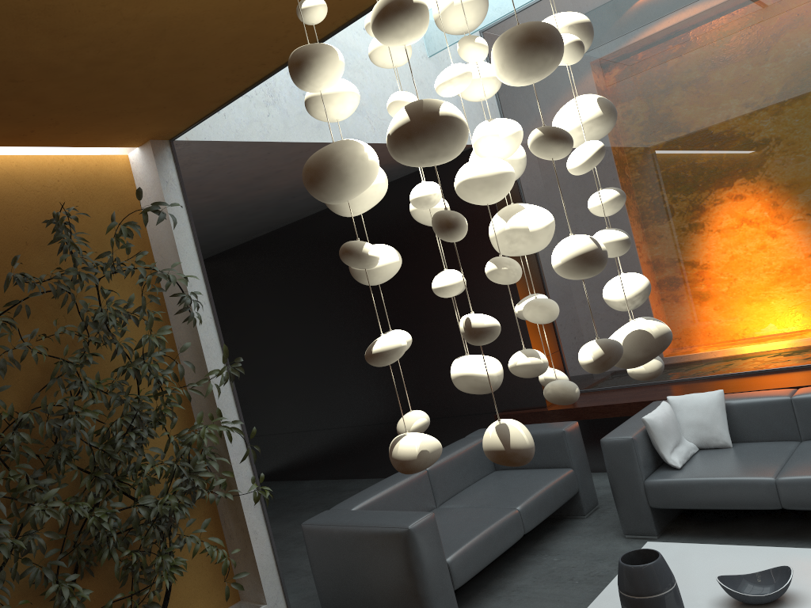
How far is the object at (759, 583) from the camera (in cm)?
309.4
